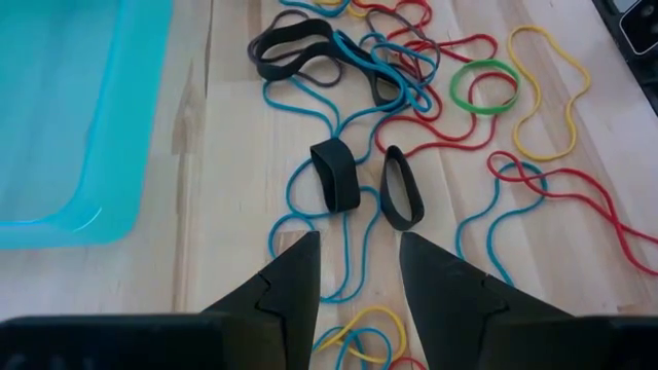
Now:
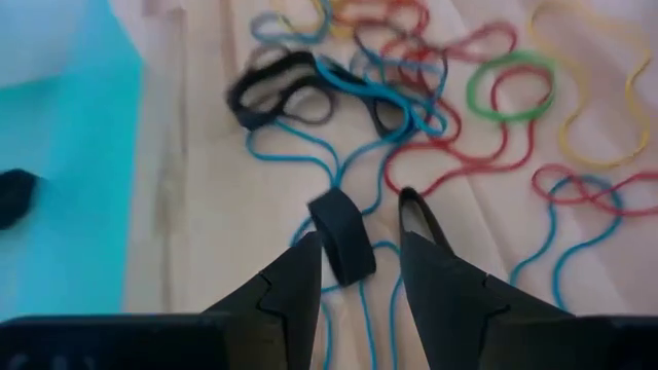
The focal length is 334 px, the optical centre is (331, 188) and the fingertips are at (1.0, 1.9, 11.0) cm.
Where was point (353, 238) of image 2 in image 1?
[347, 177]
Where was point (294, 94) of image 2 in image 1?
[310, 59]
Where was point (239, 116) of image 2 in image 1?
[258, 67]
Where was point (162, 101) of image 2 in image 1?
[189, 39]
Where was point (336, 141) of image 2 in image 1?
[340, 102]
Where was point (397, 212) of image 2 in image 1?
[382, 166]
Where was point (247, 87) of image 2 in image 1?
[270, 46]
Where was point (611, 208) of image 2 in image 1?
[539, 189]
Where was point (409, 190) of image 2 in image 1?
[395, 149]
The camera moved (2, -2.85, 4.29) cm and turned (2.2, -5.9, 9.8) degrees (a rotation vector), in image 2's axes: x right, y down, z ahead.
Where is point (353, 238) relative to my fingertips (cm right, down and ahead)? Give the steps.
Match in image 1: (347, 177)
Lens distortion: small
Corrected for the turn = (347, 177) rotated by (-2.2, 5.9, -9.8) degrees = (381, 184)
Disparity in y = 184 - 238 = -54 px
Pixels from centre = 184 - 188 = -4 px
Depth = (focal length * move down - pixels from centre * move ahead) / disparity = (334 * (-2.85) - (-4) * 4.29) / (-54) = (-951.9 - (-17.16)) / (-54) = -934.74 / (-54) = 17.3 cm
Right of the camera = (x - centre x) * depth / focal length = (353 - 331) * 17.3 / 334 = 1.1 cm
Down from the camera = (y - centre y) * depth / focal length = (238 - 188) * 17.3 / 334 = 2.6 cm
From the fingertips = (right, down, depth) - fingertips = (1.1, 2.6, 17.3) - (1.0, 1.9, 11.0) = (0.1, 0.7, 6.3) cm
Between the fingers? no
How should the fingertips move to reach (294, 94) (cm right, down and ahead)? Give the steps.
Match in image 1: (310, 59)
Lens distortion: small
Corrected for the turn = (310, 59) rotated by (-2.2, 5.9, -9.8) degrees = (324, 76)
Disparity in x = 324 - 294 = 30 px
Pixels from centre = 324 - 331 = -7 px
Depth = (focal length * move right - pixels from centre * move ahead) / disparity = (334 * 2 - (-7) * 4.29) / 30 = (668 - (-30.03)) / 30 = 698.03 / 30 = 23.3 cm
Right of the camera = (x - centre x) * depth / focal length = (294 - 331) * 23.3 / 334 = -2.6 cm
Down from the camera = (y - centre y) * depth / focal length = (94 - 188) * 23.3 / 334 = -6.6 cm
From the fingertips = (right, down, depth) - fingertips = (-2.6, -6.6, 23.3) - (1.0, 1.9, 11.0) = (-3.6, -8.5, 12.3) cm
Between the fingers? no
